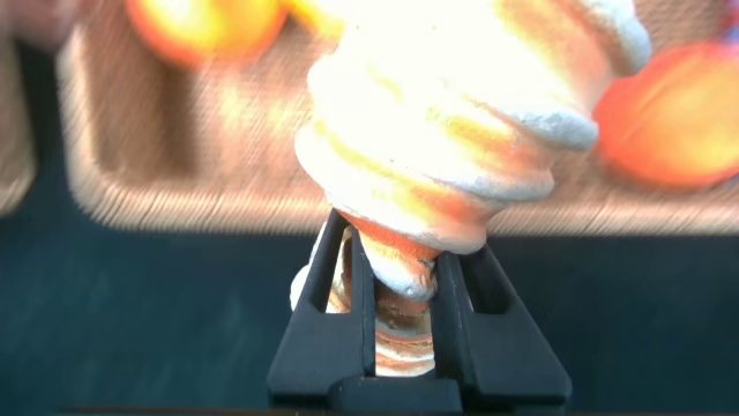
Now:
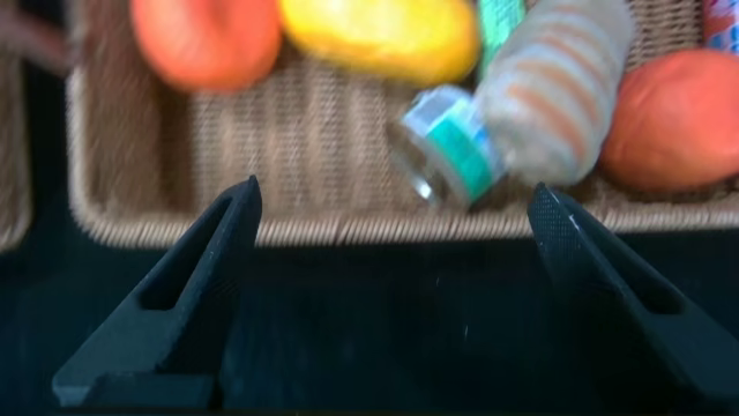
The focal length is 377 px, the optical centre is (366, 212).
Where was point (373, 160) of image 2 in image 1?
hidden
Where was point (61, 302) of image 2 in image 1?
[69, 252]
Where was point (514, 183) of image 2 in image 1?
hidden
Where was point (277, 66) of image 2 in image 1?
[284, 29]
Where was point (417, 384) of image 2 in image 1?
hidden
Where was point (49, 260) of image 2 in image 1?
[54, 212]
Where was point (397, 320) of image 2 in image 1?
hidden
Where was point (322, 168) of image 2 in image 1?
hidden
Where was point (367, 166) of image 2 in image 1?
hidden
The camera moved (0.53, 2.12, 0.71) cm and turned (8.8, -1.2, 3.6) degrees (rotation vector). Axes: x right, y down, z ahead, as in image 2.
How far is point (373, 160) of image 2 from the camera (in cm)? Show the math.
Same point in image 1: hidden, so can't triangulate
Depth: about 24.7 cm
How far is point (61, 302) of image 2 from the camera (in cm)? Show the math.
Same point in image 1: (69, 252)
Lens distortion: small
With the camera's turn undone = (69, 252) rotated by (-8.8, 1.2, -3.6) degrees = (77, 330)
Parallax in y = 330 - 302 = 28 px
Pixels from centre = 330 - 212 = 118 px
Depth = (focal length * move down - pixels from centre * move ahead) / parallax = (377 * 2.12 - 118 * 0.71) / 28 = (799.24 - 83.78) / 28 = 715.46 / 28 = 25.6 cm
